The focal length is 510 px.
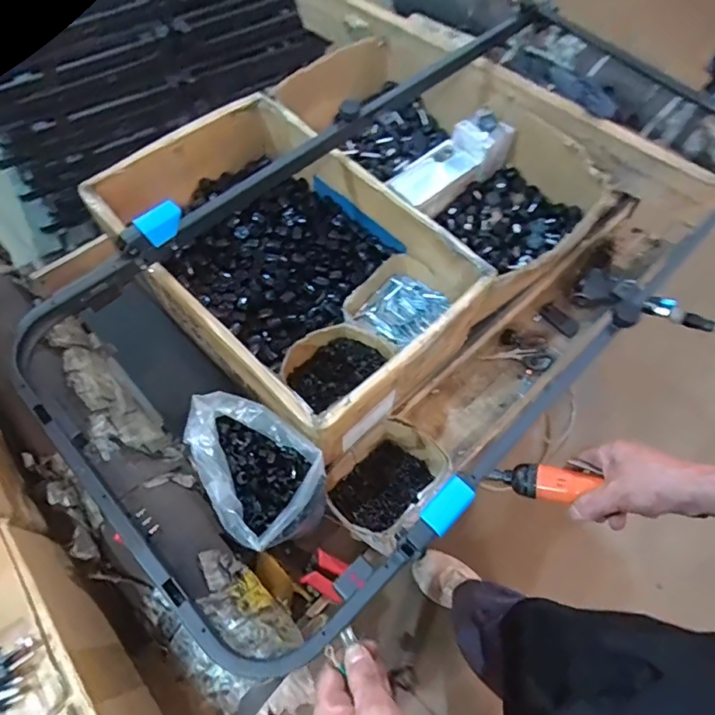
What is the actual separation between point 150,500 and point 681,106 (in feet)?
3.377

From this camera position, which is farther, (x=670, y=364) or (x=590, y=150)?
(x=670, y=364)

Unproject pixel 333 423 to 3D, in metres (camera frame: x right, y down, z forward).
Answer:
(-0.029, 0.079, 0.602)

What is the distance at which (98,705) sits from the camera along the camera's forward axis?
41.5 cm

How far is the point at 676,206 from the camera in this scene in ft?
3.045

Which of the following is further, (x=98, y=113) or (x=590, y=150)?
(x=98, y=113)

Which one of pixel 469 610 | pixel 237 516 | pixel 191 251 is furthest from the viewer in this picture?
pixel 469 610

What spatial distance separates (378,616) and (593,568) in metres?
0.578

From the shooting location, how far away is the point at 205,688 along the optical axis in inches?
18.39

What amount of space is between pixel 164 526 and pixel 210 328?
0.245 meters

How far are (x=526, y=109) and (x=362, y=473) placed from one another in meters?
0.718

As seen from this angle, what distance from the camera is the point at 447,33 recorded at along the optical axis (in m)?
1.093

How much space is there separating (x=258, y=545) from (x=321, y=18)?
1.105m

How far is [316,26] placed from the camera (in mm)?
1152

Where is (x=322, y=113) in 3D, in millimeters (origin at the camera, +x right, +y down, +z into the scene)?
(-72, -495, 1034)

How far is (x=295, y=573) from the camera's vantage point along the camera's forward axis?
701 mm

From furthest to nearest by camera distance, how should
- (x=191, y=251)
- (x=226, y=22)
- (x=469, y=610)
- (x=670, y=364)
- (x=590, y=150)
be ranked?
(x=226, y=22) > (x=670, y=364) > (x=469, y=610) > (x=590, y=150) > (x=191, y=251)

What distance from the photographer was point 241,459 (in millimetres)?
632

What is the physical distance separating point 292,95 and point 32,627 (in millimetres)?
921

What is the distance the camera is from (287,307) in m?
0.836

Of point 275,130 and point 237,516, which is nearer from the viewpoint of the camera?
point 237,516

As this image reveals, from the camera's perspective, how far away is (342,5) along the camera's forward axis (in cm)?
105.1

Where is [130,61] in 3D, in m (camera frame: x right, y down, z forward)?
(-0.620, -0.809, 1.388)
